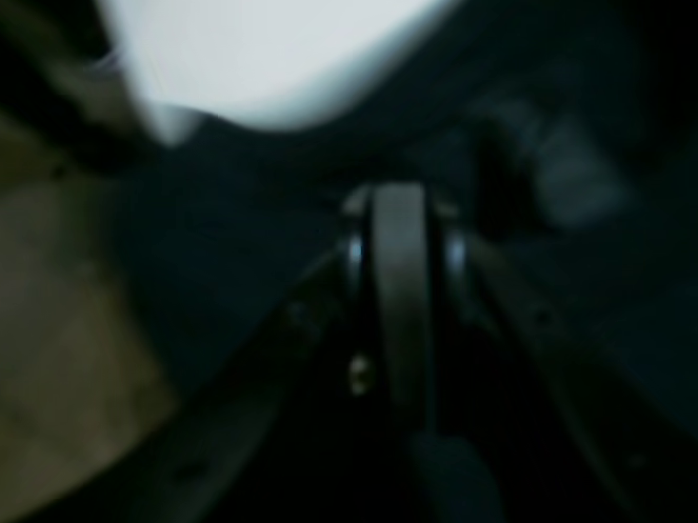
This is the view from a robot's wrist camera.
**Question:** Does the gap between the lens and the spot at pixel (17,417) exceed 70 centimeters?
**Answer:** yes

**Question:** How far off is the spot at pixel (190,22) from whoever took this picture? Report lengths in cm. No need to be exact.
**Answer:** The depth is 24 centimeters.

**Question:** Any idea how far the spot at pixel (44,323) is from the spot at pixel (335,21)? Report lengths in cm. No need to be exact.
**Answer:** Best guess: 104 centimeters.

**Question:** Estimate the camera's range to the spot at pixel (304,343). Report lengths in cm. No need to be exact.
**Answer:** Its depth is about 8 centimeters.

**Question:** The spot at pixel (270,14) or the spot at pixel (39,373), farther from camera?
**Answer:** I'd go with the spot at pixel (39,373).

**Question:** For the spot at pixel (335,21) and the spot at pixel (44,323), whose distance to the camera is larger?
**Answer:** That would be the spot at pixel (44,323).

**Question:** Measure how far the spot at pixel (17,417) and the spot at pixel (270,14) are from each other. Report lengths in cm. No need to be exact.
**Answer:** roughly 105 centimeters

